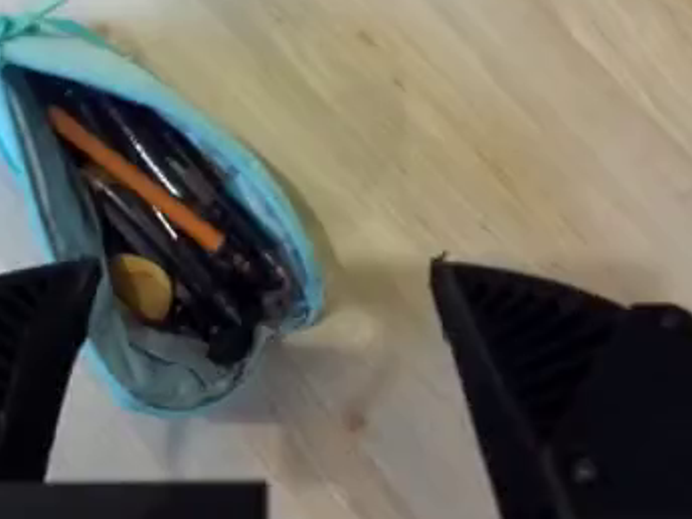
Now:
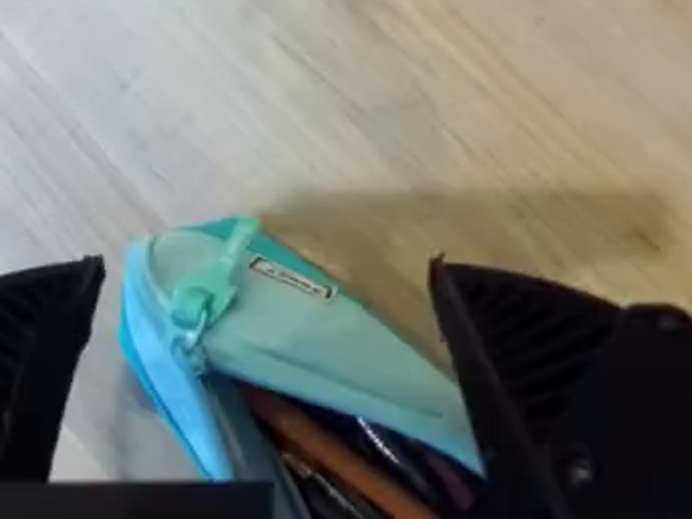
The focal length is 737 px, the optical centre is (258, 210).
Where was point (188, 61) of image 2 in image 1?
out of view
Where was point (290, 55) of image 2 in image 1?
out of view
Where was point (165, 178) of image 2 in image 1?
out of view
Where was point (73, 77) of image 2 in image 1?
out of view
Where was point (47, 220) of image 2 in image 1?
out of view
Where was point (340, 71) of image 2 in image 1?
out of view
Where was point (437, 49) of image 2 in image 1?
out of view
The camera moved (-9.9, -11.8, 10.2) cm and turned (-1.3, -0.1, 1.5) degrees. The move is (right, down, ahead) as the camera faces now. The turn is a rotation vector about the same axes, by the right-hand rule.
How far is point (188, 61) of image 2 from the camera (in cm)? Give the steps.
Match in image 1: out of view, so can't triangulate
Depth ≈ 32.9 cm
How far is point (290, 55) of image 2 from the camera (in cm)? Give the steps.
Match in image 1: out of view, so can't triangulate
Depth ≈ 32.3 cm
